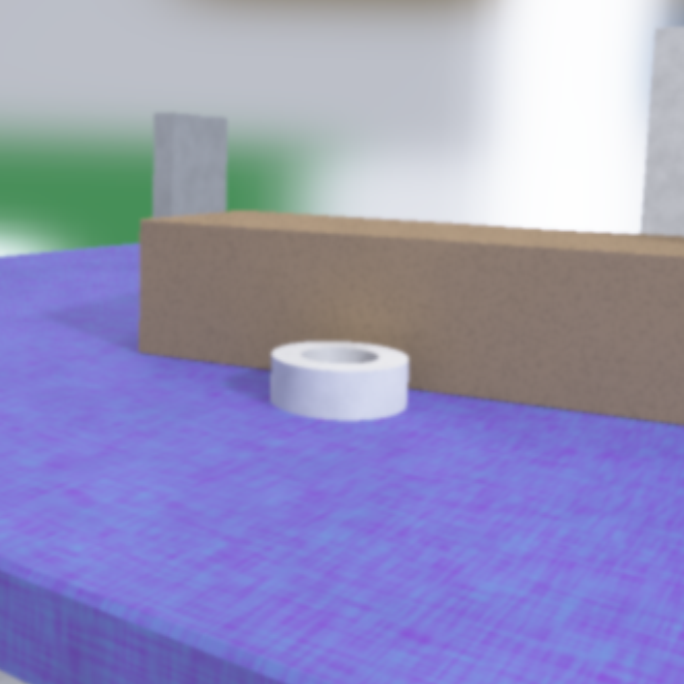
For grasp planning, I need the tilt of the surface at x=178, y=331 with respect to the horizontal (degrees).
90°
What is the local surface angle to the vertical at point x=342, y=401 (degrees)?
0°
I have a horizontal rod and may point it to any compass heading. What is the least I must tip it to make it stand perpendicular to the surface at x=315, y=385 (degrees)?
0°
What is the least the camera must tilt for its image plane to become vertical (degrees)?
11°
